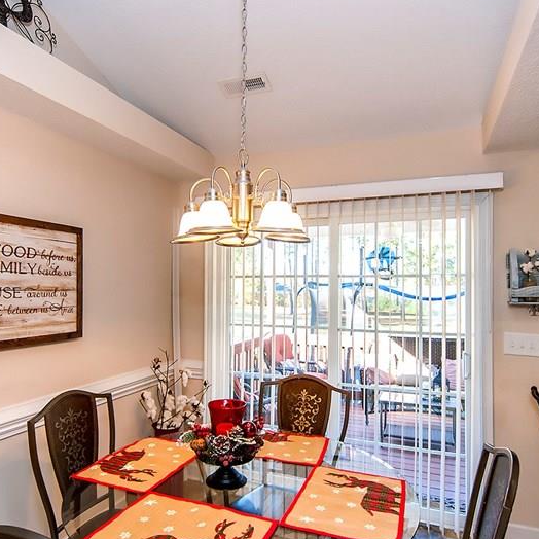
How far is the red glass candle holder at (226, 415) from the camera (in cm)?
157.0
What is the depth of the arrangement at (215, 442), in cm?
157.7
